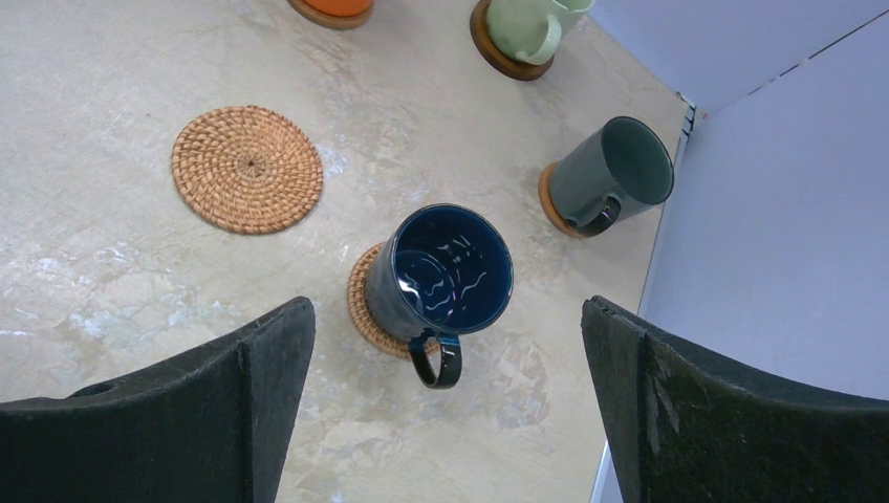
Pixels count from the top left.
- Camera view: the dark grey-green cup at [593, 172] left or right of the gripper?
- Right
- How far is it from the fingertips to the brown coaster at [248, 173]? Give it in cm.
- 26.2 centimeters
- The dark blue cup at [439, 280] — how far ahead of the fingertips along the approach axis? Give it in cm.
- 14.2 centimeters
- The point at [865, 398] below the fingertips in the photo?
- Yes
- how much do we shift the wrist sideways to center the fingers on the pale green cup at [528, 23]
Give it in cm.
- 7.8 centimeters to the right
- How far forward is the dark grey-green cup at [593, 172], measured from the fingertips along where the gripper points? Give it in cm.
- 23.3 centimeters
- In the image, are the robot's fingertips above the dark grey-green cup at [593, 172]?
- No
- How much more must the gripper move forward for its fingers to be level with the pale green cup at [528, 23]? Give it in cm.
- 38.7 centimeters
